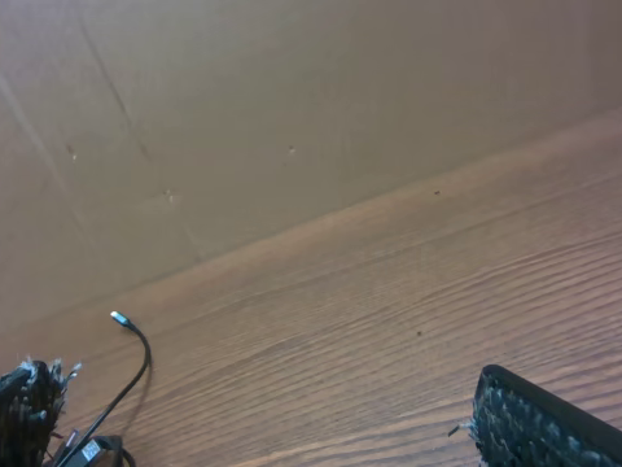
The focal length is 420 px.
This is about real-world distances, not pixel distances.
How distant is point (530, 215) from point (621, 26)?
33.0cm

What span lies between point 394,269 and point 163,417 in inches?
10.68

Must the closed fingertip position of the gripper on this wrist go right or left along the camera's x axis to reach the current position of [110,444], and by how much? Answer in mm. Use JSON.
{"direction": "left", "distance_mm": 157}

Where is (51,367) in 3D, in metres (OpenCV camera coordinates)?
(-0.341, 0.176, 0.520)

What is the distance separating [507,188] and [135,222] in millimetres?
511

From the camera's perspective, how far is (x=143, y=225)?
0.62 m

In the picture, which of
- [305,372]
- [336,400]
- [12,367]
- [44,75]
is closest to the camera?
[336,400]

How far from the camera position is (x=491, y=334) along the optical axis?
33.9 centimetres

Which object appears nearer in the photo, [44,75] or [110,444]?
[110,444]

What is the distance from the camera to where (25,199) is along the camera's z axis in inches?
23.02

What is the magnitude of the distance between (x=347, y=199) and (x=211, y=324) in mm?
280

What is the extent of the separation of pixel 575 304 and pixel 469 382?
0.352 ft

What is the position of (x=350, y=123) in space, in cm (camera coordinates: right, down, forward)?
(5.4, -15.3, 59.3)

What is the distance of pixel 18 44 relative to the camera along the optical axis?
1.648 feet

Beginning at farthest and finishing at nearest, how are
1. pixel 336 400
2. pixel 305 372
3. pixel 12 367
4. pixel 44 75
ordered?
pixel 12 367 → pixel 44 75 → pixel 305 372 → pixel 336 400

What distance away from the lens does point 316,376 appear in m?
0.36

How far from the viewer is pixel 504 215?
0.47 m

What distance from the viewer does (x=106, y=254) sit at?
2.080 ft

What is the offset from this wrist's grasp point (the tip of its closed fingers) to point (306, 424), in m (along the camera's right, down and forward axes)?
(0.005, 0.111, 0.225)

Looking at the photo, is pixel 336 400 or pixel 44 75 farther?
pixel 44 75

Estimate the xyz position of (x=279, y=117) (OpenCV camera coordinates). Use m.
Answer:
(-0.045, -0.161, 0.579)

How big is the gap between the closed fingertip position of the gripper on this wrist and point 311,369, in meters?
0.29

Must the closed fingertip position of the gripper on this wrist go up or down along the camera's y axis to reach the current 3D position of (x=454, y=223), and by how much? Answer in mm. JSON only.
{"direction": "up", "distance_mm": 46}

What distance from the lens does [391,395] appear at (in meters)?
0.32

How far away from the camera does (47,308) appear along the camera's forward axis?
66.1 cm

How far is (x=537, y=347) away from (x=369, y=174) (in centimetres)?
36.2

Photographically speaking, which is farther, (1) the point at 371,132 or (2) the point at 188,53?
(1) the point at 371,132
